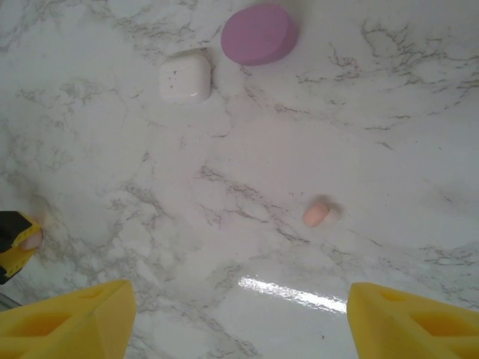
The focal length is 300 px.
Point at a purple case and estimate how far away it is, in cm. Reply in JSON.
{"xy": [258, 34], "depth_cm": 22.5}
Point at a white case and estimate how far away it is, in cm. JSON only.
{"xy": [185, 75], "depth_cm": 27.1}
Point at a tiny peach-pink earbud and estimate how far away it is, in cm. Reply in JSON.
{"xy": [314, 214], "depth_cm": 22.3}
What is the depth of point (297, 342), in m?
0.251
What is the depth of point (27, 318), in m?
0.068
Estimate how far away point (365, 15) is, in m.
0.207
